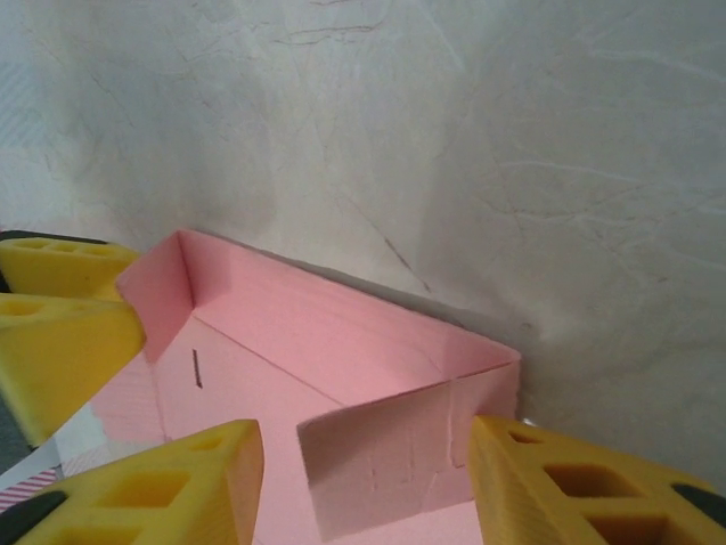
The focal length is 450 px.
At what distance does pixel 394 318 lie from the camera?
0.114 m

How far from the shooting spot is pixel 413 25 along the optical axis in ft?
0.306

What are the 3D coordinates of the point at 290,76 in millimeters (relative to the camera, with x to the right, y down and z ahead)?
(-20, -53, 121)

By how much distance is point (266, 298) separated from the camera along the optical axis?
15.2 cm

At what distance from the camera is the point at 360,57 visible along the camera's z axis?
104 mm

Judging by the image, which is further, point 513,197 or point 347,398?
point 347,398

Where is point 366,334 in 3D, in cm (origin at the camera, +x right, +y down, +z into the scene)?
(0.1, 1.7, 12.3)

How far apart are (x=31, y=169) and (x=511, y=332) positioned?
1.213 ft

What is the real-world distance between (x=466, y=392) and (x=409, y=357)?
0.026 metres

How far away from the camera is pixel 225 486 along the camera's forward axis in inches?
2.79

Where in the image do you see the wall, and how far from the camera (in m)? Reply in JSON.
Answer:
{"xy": [306, 331], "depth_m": 0.141}

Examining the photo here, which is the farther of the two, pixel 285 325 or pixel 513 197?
pixel 285 325

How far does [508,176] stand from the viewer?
0.286 ft

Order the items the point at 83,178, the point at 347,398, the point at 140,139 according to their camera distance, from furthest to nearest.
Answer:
the point at 83,178 → the point at 140,139 → the point at 347,398

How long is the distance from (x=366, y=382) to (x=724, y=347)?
0.082 m

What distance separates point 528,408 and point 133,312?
11.4 centimetres

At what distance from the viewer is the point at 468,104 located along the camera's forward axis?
0.293 ft

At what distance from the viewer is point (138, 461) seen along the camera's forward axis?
0.238ft
